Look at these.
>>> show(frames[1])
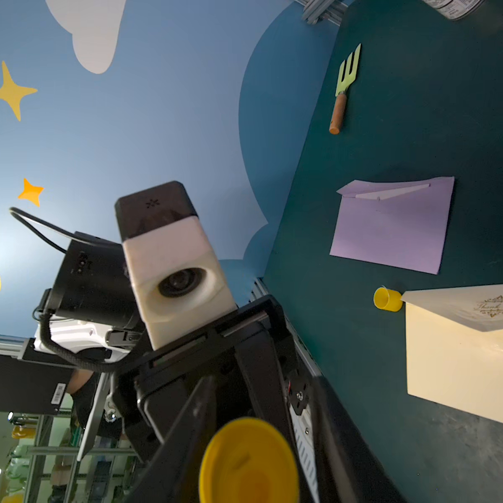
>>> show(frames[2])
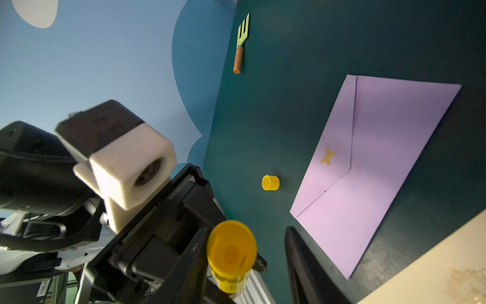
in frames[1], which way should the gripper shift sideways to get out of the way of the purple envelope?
left
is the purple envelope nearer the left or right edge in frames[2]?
right
